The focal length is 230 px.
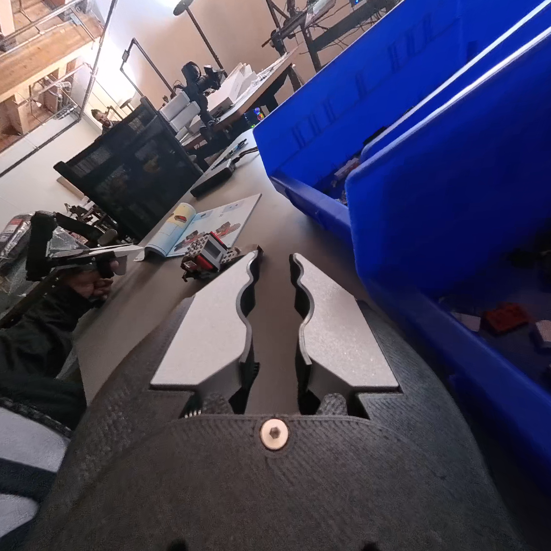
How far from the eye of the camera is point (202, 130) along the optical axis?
1.327 metres

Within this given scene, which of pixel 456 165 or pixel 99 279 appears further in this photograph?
pixel 99 279

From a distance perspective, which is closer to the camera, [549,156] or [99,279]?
[549,156]

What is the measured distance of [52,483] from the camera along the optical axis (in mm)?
184

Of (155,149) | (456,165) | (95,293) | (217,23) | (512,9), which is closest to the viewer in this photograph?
(456,165)

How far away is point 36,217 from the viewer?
1.354ft

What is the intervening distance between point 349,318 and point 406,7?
36.6 cm

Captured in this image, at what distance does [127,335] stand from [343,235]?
0.351 meters

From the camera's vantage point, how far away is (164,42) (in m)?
4.049

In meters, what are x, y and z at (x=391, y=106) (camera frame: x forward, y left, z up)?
(0.295, -0.148, 0.216)

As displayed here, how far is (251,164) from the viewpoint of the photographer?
1.752ft

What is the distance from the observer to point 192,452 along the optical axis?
4.7 cm

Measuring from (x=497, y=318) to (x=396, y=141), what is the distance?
105mm

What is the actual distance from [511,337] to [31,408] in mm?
444

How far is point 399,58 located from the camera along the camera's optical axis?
27.2 cm

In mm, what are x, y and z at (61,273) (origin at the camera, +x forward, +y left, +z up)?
(459, 424, 3)

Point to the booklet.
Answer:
(205, 226)

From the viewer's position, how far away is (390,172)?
0.100 meters

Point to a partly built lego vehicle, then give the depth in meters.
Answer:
[209,258], 0.284 meters
